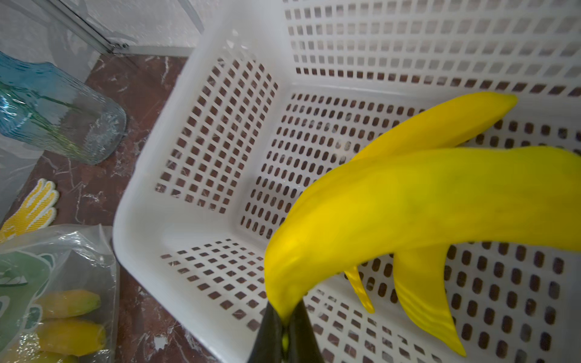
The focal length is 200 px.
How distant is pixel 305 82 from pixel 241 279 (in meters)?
0.22

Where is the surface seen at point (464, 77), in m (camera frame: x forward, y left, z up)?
(0.166, -0.147, 0.080)

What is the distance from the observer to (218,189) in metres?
0.23

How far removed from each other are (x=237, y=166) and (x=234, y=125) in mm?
42

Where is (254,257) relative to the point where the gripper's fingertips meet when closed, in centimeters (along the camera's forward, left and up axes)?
(9.7, 2.9, -1.5)

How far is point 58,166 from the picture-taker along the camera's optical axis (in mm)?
441

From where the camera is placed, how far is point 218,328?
0.366 ft

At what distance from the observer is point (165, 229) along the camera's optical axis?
0.590ft

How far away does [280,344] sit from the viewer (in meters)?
0.07

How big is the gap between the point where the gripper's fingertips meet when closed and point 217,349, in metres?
0.05

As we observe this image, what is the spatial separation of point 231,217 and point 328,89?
179 mm

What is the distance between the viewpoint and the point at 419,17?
15.1 cm

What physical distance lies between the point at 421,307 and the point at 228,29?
27.1 cm

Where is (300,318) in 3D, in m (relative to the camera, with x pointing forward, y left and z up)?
(0.073, -0.006, -0.045)

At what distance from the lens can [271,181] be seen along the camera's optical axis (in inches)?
9.29

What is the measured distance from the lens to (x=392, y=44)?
17.4 cm

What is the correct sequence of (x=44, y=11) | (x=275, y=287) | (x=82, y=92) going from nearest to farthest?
1. (x=275, y=287)
2. (x=82, y=92)
3. (x=44, y=11)

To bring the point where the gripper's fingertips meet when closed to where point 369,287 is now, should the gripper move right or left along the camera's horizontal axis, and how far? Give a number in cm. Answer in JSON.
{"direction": "right", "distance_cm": 7.4}

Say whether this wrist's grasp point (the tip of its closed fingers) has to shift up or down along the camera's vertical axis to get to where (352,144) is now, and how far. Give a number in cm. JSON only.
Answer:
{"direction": "up", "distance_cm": 8.8}

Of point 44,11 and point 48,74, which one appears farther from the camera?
point 44,11

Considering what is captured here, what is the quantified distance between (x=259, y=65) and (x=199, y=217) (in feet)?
0.55

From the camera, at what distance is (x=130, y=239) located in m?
0.16

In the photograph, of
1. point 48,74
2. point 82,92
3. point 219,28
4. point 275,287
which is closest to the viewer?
point 275,287

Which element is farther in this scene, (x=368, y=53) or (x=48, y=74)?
(x=48, y=74)

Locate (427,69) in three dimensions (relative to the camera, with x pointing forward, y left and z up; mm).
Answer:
(174, -123, 91)

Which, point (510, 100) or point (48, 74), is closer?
point (510, 100)

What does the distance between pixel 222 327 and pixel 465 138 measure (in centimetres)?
21.0
